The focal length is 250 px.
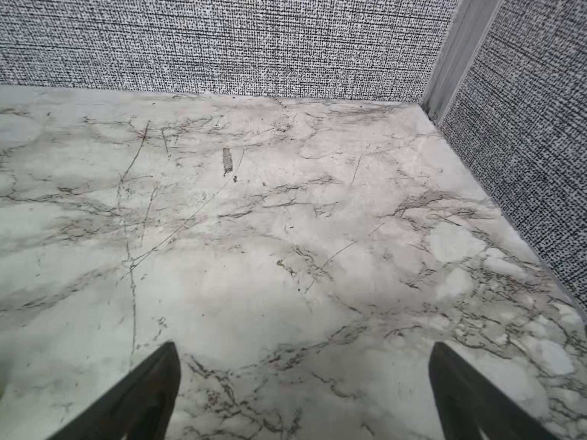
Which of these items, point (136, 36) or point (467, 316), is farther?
point (136, 36)

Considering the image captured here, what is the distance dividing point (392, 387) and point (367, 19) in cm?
42.5

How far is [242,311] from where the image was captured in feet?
0.59

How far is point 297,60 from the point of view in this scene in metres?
0.39

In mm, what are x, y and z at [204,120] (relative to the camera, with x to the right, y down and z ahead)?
(-114, -120, 328)

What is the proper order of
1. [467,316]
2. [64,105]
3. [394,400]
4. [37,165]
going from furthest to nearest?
[64,105]
[37,165]
[467,316]
[394,400]

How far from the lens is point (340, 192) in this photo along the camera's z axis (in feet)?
0.86

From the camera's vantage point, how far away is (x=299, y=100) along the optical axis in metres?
0.38

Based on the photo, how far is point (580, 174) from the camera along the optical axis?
241mm

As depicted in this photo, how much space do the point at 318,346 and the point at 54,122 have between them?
37.2 centimetres

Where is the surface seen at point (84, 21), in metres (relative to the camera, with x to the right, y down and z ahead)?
(-0.276, -0.248, 0.344)

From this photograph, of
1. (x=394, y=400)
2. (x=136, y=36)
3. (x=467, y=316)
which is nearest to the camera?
(x=394, y=400)

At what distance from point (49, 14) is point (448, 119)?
598 mm

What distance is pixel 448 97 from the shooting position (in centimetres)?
40.9

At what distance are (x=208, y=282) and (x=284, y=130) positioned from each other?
8.17 inches

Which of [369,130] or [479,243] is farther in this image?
[369,130]

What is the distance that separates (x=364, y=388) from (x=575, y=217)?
0.28 meters

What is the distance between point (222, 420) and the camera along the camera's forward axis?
0.14 m

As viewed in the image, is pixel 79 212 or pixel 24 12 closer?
pixel 79 212

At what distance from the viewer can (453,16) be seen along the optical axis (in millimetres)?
359

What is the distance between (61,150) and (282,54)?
0.30m

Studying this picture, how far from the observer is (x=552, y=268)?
10.72 inches

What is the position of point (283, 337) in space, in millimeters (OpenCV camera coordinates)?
(-6, 73, 172)
